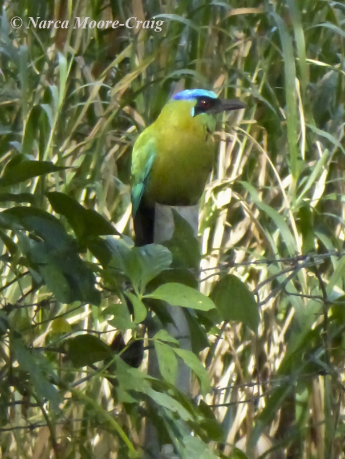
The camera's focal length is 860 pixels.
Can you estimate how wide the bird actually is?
about 0.110 metres
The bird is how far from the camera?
about 1.184 metres
